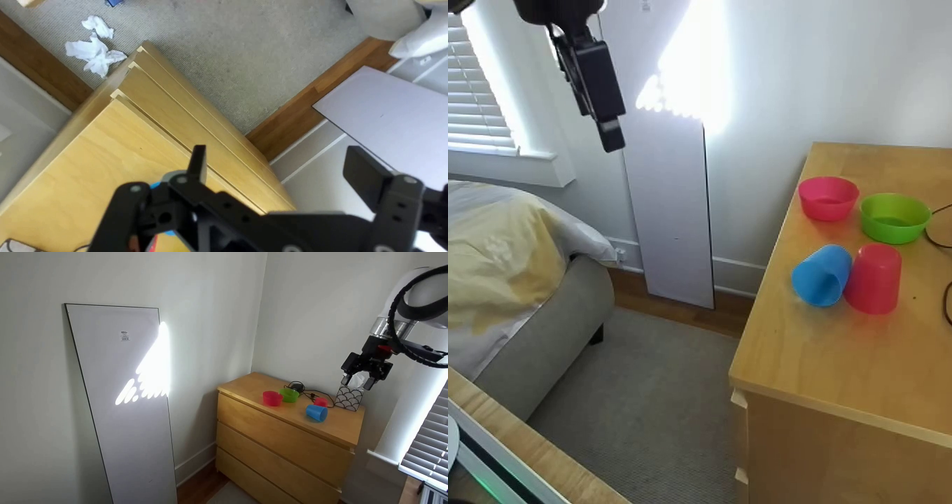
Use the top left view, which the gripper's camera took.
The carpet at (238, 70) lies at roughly 121 cm from the camera.
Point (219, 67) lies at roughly 119 cm from the camera.
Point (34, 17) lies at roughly 100 cm from the camera.
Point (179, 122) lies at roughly 59 cm from the camera.
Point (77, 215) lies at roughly 49 cm from the camera.
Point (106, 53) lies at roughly 107 cm from the camera.
